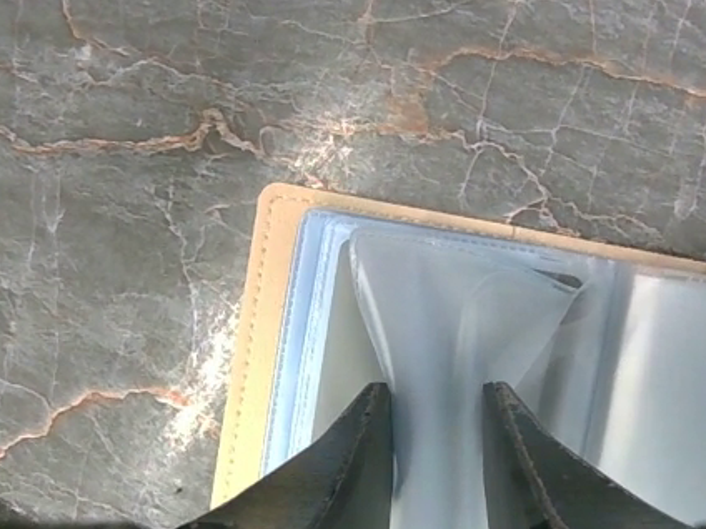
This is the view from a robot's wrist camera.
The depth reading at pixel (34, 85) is seven inches.
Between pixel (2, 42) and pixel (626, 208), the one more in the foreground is pixel (626, 208).
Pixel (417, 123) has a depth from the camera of seven inches.
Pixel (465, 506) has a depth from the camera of six inches.
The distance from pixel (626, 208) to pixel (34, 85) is six inches.
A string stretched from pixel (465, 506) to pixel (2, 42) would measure six inches.
